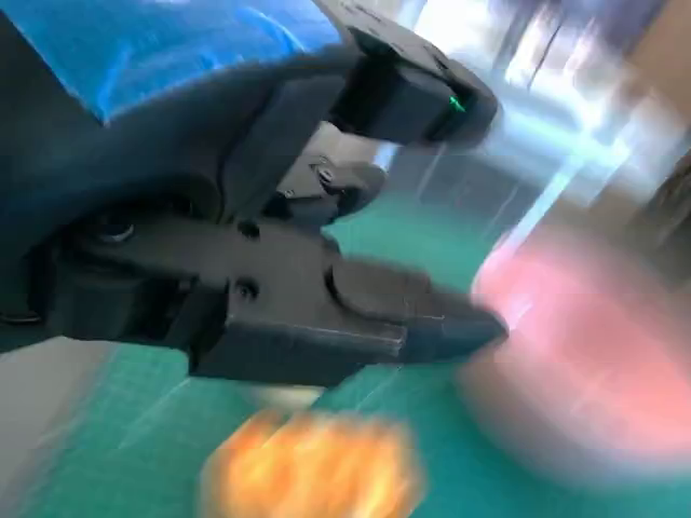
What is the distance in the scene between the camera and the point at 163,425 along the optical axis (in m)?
0.249

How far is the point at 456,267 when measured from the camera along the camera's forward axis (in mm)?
439

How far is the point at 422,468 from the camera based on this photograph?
0.275 meters

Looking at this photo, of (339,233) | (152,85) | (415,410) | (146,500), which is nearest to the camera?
(152,85)

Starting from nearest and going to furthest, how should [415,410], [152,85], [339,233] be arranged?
[152,85] < [415,410] < [339,233]

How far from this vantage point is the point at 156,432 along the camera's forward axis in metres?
0.245

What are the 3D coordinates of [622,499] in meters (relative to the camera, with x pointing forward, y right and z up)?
(0.297, 0.197, -0.168)

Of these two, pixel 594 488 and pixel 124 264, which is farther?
pixel 594 488

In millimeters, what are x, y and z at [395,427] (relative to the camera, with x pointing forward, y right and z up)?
(290, 35, -114)

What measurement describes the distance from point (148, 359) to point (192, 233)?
0.787 feet

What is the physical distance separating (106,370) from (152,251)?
9.55 inches

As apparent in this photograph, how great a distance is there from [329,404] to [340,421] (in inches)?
0.58

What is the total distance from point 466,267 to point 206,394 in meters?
0.290

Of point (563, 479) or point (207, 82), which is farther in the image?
point (563, 479)

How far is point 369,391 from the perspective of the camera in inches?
12.05

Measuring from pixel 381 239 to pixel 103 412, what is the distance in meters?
0.285

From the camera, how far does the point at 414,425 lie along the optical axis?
296mm

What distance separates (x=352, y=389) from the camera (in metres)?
0.303

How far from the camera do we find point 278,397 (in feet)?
0.913

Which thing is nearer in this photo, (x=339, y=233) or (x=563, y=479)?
(x=563, y=479)

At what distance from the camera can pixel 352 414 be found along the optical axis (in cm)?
28.8

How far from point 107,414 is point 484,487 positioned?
0.788 feet

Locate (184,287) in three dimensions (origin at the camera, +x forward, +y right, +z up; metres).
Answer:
(0.065, -0.025, -0.004)
